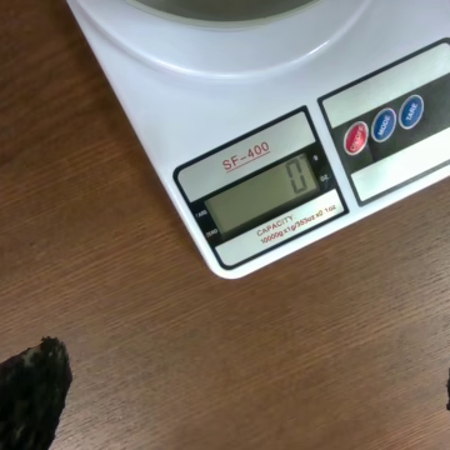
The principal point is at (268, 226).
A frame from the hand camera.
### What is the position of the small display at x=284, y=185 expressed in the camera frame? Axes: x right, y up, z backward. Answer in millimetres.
[8, 19, -191]

